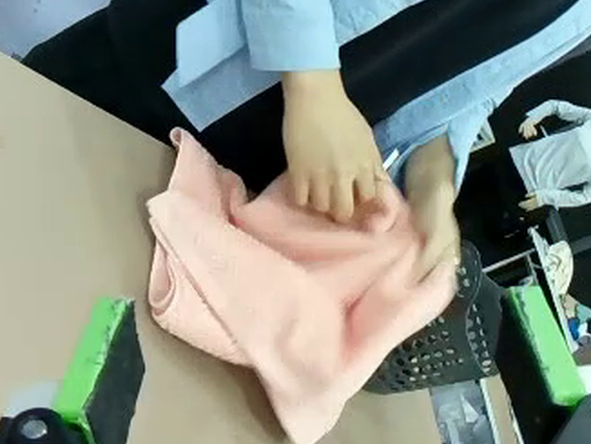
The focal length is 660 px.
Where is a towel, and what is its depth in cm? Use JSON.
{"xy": [263, 298], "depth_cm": 68.2}
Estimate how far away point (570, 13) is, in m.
0.781
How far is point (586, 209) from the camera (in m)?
4.930
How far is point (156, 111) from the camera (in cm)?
77.9
